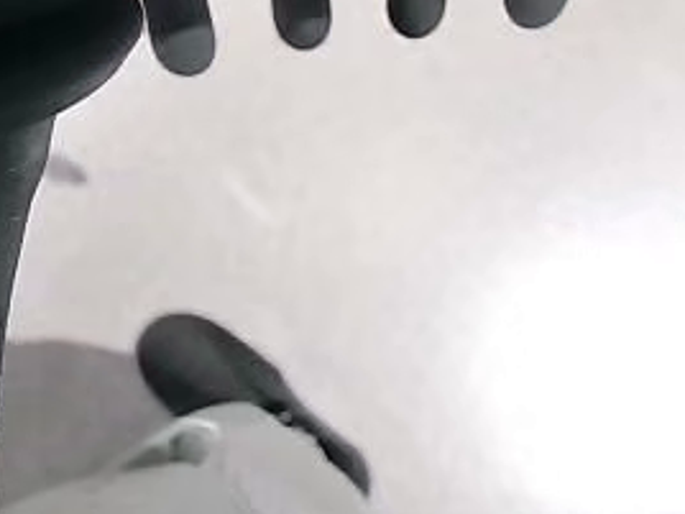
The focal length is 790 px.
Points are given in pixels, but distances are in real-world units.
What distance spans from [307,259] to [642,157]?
0.266 m

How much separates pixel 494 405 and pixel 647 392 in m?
0.114

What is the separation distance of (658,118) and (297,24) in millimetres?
488

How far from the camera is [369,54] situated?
58.9 centimetres

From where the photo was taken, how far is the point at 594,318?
23.35 inches

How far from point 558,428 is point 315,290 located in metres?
0.204

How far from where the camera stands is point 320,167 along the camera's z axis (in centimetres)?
59.4

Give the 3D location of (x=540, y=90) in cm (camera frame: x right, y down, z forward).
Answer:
(15.2, -12.7, 58.6)

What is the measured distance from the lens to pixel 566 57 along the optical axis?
585 millimetres

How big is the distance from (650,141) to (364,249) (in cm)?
23.3

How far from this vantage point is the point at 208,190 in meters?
0.598

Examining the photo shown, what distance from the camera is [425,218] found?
0.592 metres

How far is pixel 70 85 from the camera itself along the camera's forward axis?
6.9 centimetres

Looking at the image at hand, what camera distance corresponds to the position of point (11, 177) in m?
0.074

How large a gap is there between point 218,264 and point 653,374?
13.10 inches

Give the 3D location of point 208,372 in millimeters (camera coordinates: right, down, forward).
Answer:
(-98, 82, 601)

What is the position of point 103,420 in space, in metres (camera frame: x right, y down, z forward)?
(-0.175, 0.117, 0.606)

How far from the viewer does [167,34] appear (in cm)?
15.4
